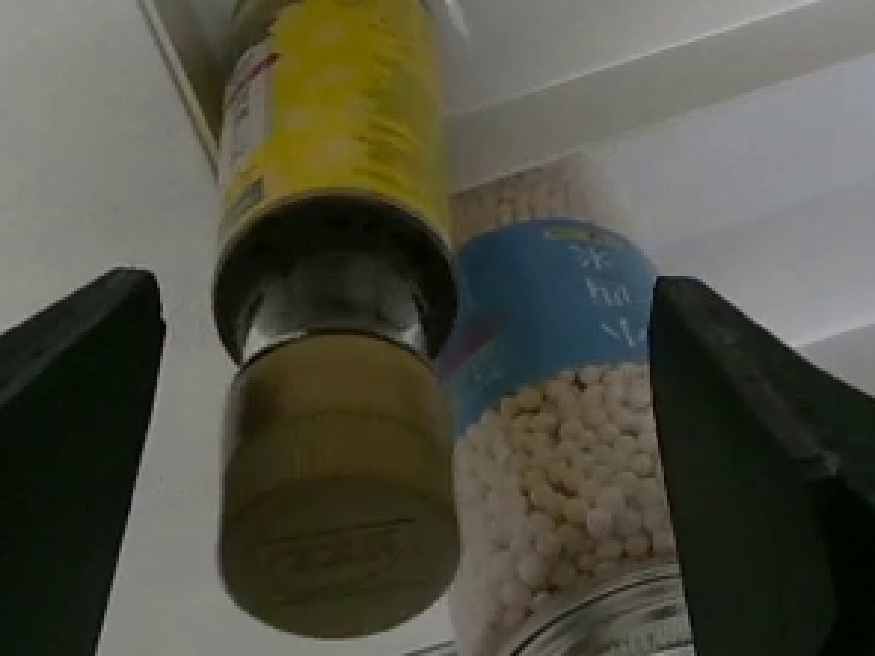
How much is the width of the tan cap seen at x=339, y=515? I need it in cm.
2.5 cm
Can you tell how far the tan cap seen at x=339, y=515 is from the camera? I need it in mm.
126 mm
